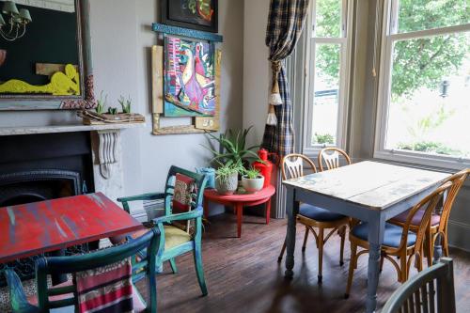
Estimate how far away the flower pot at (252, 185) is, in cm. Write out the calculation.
Edges: (241, 182), (264, 182)
Real size ≈ 22.0 cm
Apparent size = 264 - 241 = 23 px
Focal length ≈ 340 px
Distance = focal length · real size / apparent size = 340 · 22.0 / 23 = 325.2 cm
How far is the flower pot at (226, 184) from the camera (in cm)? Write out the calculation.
Edges: (215, 183), (238, 183)
Real size ≈ 21.7 cm
Apparent size = 238 - 215 = 23 px
Distance = focal length · real size / apparent size = 340 · 21.7 / 23 = 320.8 cm
